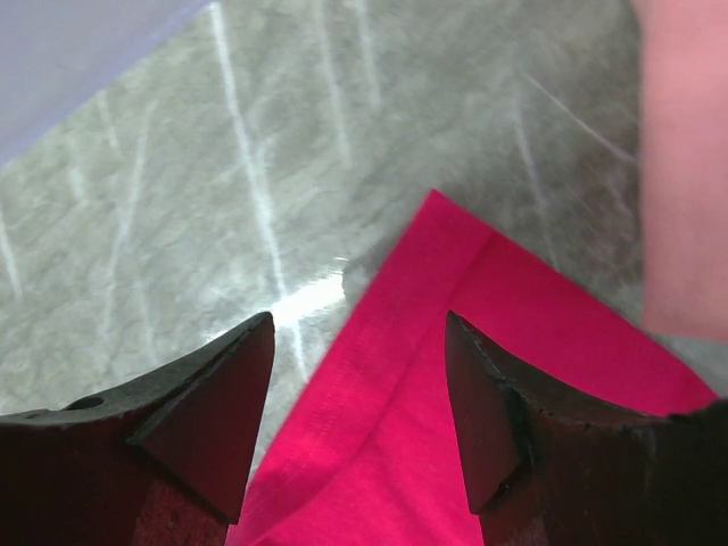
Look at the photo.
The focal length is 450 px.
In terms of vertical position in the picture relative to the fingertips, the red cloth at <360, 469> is further down.
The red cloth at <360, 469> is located 0.089m from the end effector's fingertips.
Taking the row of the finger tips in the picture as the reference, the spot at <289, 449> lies below it.
